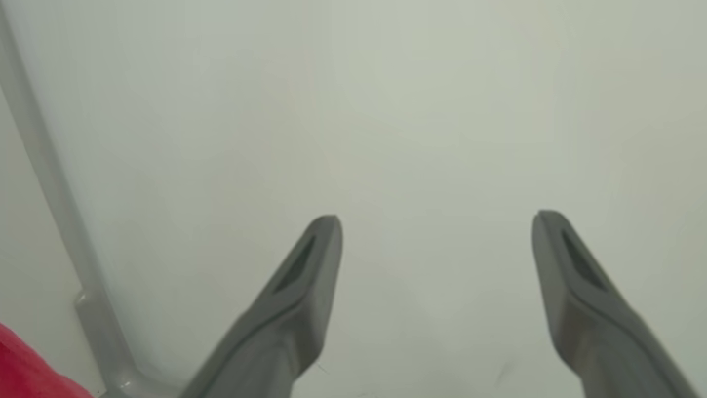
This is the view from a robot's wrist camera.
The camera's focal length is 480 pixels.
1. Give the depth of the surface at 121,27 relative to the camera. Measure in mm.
567
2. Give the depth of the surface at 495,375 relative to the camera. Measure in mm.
521
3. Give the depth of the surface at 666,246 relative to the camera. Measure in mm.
383
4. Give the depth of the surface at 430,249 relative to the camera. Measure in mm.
495
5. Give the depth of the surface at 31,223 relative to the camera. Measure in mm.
682
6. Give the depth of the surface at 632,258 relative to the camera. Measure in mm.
401
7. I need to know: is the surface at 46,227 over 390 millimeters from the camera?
yes
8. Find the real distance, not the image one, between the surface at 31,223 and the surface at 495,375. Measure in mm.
626
